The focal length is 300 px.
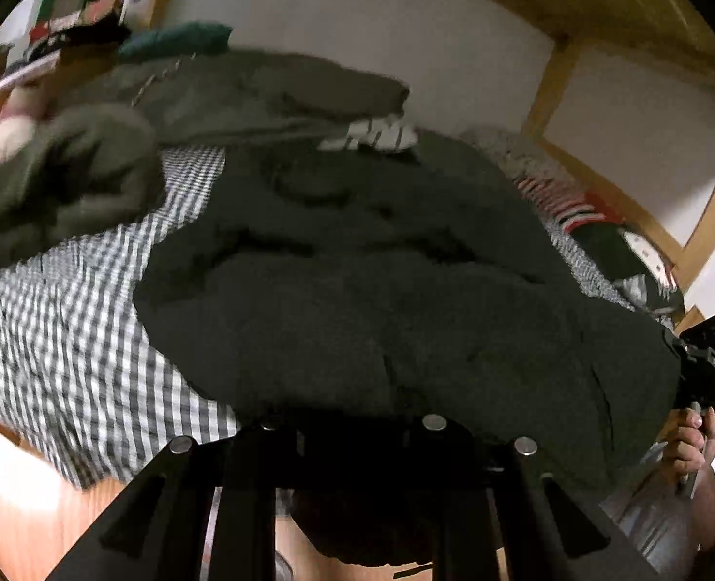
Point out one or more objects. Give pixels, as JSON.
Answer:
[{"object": "black-and-white checked cover", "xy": [68, 362]}, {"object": "large black jacket", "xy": [383, 285]}]

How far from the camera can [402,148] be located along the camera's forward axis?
644mm

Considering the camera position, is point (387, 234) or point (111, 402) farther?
point (387, 234)

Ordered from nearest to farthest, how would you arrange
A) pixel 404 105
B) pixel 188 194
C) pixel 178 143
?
pixel 188 194 < pixel 178 143 < pixel 404 105

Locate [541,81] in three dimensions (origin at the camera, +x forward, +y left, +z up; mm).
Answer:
(1104, -1020, 1165)

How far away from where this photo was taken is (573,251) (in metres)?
0.620

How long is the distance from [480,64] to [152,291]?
159.9 cm

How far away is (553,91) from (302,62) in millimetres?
1294

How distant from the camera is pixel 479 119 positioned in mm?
1262

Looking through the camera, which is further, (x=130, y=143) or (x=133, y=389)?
(x=130, y=143)

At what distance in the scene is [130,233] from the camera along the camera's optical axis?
245 mm

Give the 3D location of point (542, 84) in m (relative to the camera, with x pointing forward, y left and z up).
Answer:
(1.107, -1.020, 1.141)

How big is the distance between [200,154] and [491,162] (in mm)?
1096

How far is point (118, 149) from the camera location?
0.212 meters

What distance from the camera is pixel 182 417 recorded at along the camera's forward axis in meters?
0.191

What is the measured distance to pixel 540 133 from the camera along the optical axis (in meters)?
1.227

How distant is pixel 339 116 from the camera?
22.23 inches

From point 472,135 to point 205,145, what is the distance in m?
1.223
